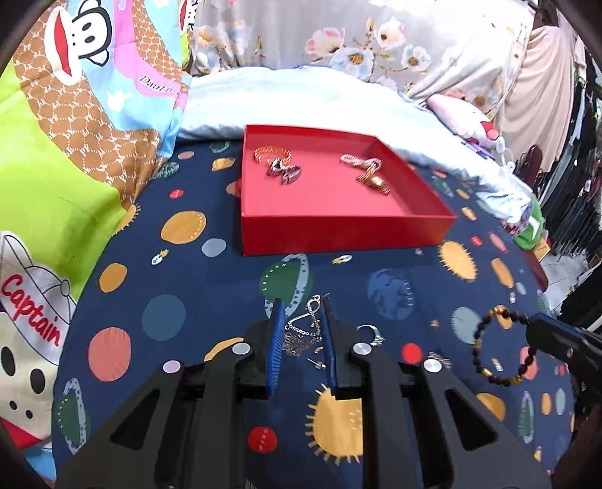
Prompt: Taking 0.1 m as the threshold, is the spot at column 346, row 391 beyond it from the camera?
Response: No.

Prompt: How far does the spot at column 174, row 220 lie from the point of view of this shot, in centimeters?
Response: 22.9

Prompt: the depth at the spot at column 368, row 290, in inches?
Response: 8.1

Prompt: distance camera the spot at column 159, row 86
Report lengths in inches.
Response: 14.0

